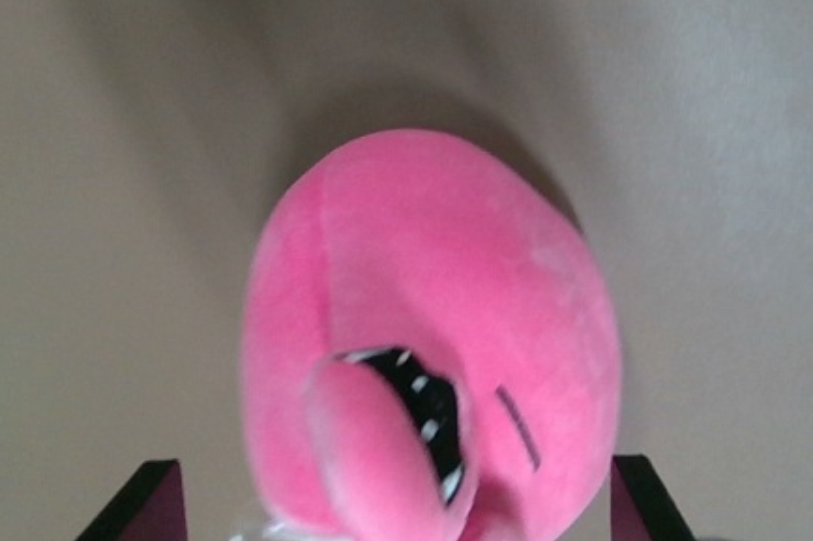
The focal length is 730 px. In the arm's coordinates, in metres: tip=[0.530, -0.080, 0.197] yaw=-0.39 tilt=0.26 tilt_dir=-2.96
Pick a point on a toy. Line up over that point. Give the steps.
Toy: at (431, 352)
Where the gripper would land: (458, 340)
Gap right in the picture ≈ -0.007 m
Gap up in the picture ≈ -0.002 m
Picture right, in the arm's axes = (cos(yaw), sin(yaw)) = (cos(-0.39), sin(-0.39)) = (0.925, -0.380)
Picture up, in the arm's axes = (-sin(yaw), cos(yaw)) = (0.380, 0.925)
Move = gap right × picture right + gap up × picture up = -0.007 × (0.925, -0.380) + (-0.002) × (0.380, 0.925) = (-0.007, 0.001) m
Target = tip + move = (0.530, -0.080) + (-0.007, 0.001) = (0.523, -0.079) m
Length of the move = √((-0.007)² + 0.001²) = 0.007 m
Lined up before the move (within 0.02 m)? 0.007 < 0.02, so yes
